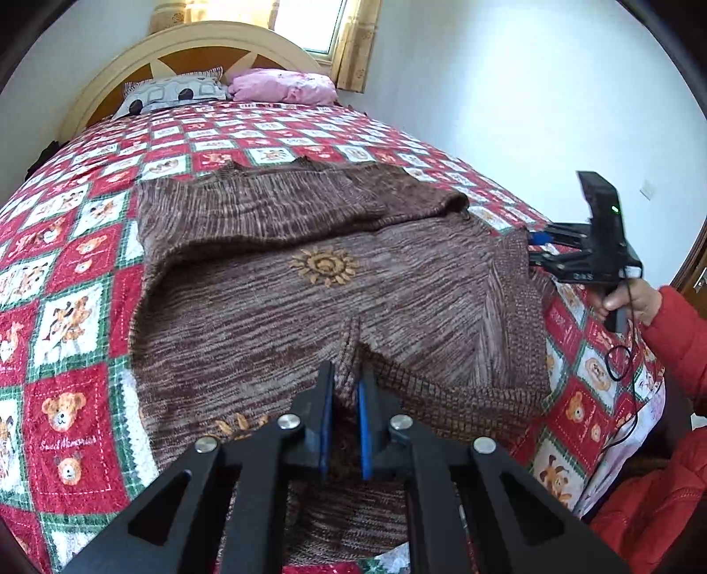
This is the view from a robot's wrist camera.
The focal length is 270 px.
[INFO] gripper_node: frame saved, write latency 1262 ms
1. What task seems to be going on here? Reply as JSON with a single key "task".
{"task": "folding a garment on a bed"}
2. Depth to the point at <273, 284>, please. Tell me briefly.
About 197 millimetres from the camera.
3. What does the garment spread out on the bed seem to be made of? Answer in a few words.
Knitted yarn
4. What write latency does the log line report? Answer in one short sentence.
The log line reports a write latency of 1262 ms.
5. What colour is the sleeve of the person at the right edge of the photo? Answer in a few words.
Bright red
